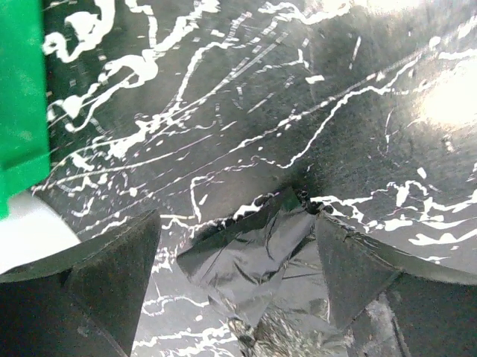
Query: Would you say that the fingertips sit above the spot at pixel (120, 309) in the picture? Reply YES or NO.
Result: YES.
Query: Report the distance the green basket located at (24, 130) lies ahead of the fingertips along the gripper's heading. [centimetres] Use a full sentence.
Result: Looking down the gripper's axis, the fingertips are behind the green basket located at (24, 130) by 8.6 centimetres.
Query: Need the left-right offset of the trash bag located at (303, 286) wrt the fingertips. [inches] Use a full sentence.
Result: Centering the tool tip on the trash bag located at (303, 286) calls for a sideways translation of 2.0 inches right.
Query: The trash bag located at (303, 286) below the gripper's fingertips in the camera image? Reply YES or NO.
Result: YES.
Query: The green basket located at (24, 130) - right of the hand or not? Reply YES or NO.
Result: NO
